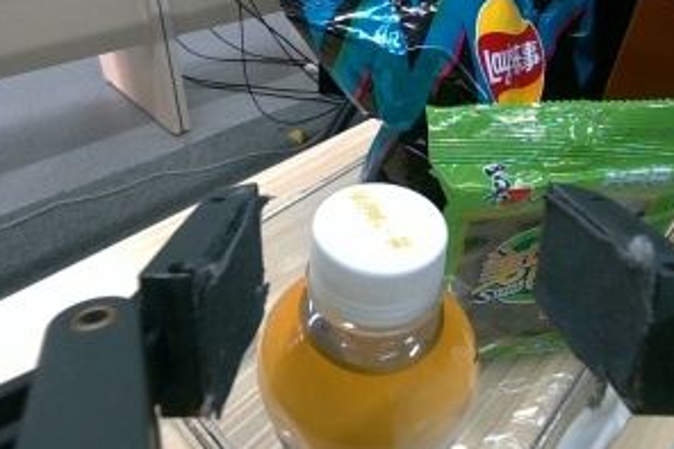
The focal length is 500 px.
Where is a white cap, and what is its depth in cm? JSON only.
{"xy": [376, 260], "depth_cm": 9.9}
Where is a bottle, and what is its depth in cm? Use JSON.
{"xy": [367, 352], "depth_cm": 11.0}
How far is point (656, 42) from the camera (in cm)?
19.9
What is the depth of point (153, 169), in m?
1.486
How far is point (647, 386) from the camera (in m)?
0.072
